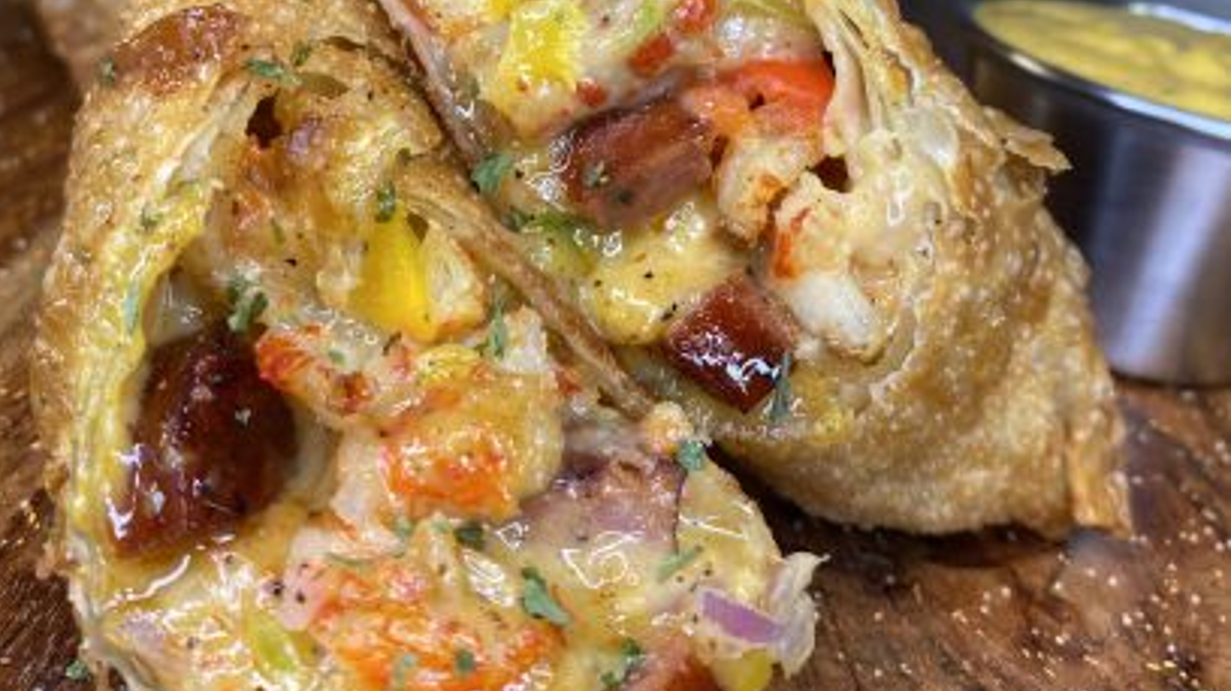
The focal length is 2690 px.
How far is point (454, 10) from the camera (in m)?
0.31
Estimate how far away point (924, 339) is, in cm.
30.7
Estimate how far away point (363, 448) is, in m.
0.27
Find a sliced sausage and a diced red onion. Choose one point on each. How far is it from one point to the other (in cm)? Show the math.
Sliced sausage: at (200, 445), depth ≈ 26.5 cm
Diced red onion: at (773, 620), depth ≈ 26.9 cm
Gap in the image plane ≈ 6.0 cm
Depth gap = 26.9 − 26.5 = 0.4 cm
Distance = √(gap in the image plane² + depth gap²) = √(6.0² + 0.4²) = 6.0 cm
